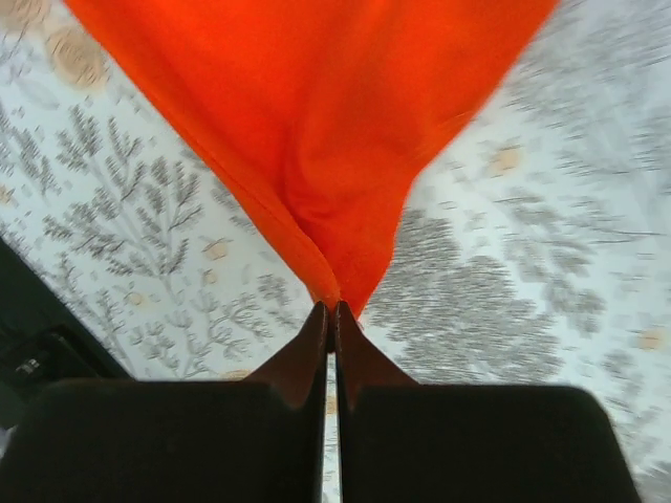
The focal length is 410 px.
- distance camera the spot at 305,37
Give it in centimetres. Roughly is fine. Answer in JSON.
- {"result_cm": 18}
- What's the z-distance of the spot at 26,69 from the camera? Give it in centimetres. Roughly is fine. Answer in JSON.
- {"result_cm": 21}
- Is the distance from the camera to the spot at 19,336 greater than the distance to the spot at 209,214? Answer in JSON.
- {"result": true}
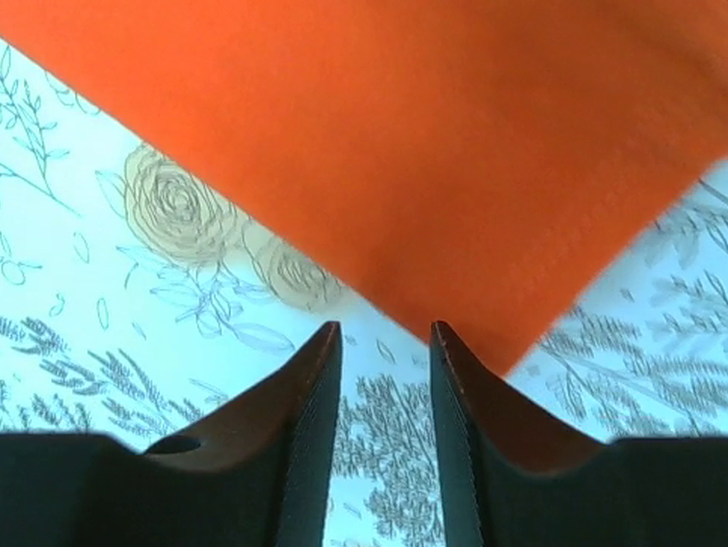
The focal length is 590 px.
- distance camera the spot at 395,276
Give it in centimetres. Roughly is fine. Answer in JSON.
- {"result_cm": 16}
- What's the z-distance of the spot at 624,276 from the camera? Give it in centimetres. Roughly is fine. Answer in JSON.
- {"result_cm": 15}
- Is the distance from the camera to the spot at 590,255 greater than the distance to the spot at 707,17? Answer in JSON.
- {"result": true}
